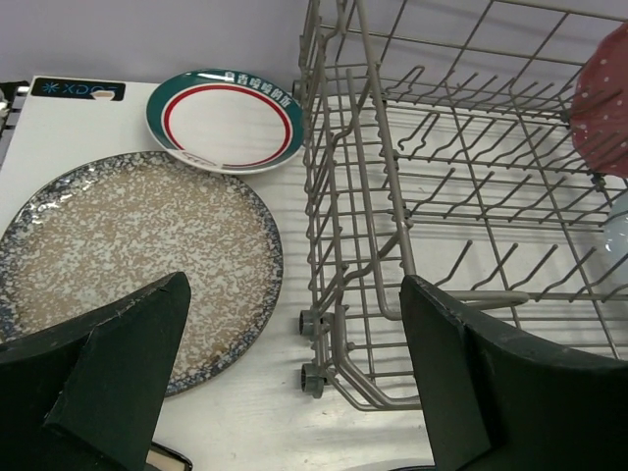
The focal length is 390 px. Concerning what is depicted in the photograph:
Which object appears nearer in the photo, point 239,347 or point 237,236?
point 239,347

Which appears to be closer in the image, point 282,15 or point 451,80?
point 282,15

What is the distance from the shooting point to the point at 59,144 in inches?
17.92

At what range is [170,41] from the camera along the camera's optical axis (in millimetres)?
486

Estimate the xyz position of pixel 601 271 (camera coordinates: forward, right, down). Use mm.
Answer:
(488, 377, 41)

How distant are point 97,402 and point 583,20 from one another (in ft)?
2.235

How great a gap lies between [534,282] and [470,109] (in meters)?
0.281

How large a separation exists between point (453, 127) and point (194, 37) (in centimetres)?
38.2

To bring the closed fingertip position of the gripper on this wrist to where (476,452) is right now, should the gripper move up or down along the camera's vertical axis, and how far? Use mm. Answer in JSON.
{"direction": "down", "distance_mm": 29}

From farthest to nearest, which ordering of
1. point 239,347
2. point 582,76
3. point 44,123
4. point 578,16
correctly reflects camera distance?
point 582,76, point 578,16, point 44,123, point 239,347

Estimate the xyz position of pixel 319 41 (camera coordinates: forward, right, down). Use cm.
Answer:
(36.6, 1.2, -18.9)

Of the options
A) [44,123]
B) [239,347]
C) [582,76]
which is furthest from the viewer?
[582,76]

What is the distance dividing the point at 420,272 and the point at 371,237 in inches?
8.67

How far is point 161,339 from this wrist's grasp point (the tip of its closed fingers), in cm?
5.1

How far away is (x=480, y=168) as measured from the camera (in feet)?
1.767

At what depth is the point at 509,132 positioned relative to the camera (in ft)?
1.934

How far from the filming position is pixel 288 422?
35.4 centimetres

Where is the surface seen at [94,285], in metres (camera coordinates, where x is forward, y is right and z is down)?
(0.375, -0.208, 0.045)

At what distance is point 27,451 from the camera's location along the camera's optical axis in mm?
70

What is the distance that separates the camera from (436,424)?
0.354 ft

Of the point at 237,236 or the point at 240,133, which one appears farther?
the point at 240,133

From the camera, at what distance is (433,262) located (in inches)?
17.67

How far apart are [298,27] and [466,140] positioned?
285 mm

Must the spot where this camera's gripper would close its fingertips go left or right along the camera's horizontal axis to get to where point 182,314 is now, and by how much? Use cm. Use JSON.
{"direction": "left", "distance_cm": 4.1}

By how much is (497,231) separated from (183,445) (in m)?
0.429

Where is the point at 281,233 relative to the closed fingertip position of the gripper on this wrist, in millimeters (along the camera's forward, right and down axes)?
(297, -24, -24)

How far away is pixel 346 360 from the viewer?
0.806 ft
